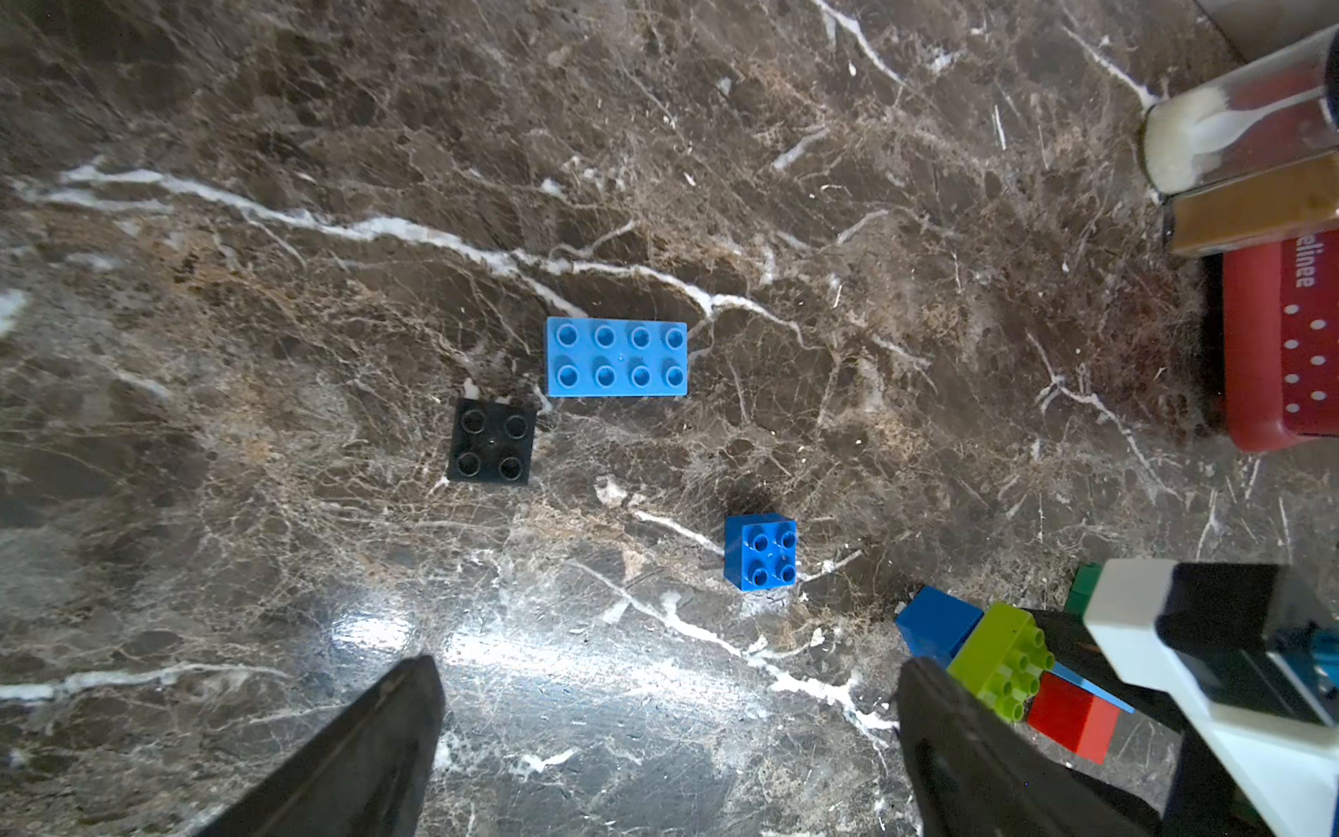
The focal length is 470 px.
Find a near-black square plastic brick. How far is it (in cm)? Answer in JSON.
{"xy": [495, 428], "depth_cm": 19.2}
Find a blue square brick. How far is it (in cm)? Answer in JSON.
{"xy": [936, 623], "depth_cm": 27.5}
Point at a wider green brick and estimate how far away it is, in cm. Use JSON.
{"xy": [1001, 660], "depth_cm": 23.5}
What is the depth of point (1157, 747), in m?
0.395
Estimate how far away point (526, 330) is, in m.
0.214
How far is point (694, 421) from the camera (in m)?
0.242
